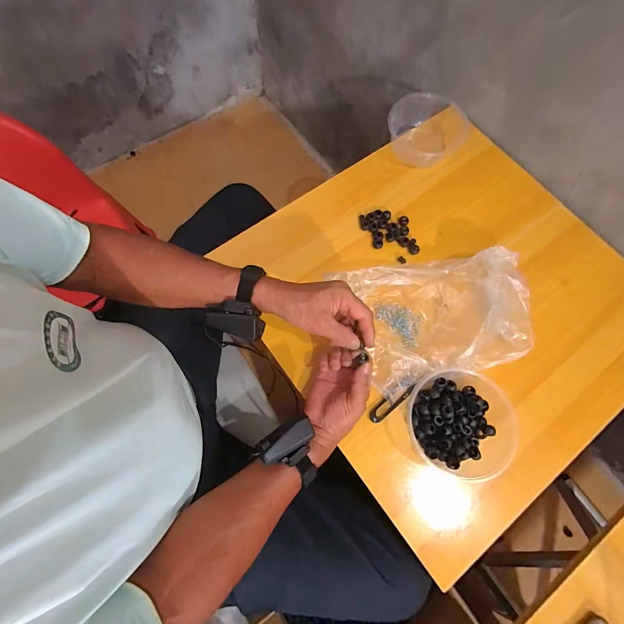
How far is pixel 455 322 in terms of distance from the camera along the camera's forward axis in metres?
0.518

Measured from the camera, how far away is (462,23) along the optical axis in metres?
0.585

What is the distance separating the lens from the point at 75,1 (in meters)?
0.805

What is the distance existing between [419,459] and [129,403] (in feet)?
1.246

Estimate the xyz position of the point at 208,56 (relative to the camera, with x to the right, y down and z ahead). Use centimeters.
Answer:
(-35.7, -88.1, 111.7)

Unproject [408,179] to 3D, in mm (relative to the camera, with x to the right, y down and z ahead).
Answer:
(186, -255, 627)

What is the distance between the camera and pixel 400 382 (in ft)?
1.629

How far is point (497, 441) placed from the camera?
452 mm

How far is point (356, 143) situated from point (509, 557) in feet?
4.076

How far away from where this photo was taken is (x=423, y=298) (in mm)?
539

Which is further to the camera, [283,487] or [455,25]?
[455,25]

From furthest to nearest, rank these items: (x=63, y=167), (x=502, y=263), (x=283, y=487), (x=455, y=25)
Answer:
(x=63, y=167) → (x=455, y=25) → (x=502, y=263) → (x=283, y=487)

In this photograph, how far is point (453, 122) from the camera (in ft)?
2.001

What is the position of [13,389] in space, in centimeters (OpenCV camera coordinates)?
(-18.5, 4.8, 20.0)

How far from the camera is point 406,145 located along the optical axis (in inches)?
25.28

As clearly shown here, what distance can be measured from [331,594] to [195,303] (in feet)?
1.377

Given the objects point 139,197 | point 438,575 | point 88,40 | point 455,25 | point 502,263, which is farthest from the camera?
point 139,197

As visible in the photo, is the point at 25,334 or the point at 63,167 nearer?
the point at 25,334

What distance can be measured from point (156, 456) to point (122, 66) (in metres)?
1.208

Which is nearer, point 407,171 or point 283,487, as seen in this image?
point 283,487

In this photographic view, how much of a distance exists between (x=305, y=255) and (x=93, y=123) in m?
1.033

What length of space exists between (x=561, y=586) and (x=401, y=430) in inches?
10.57

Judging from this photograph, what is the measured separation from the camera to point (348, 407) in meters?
0.420
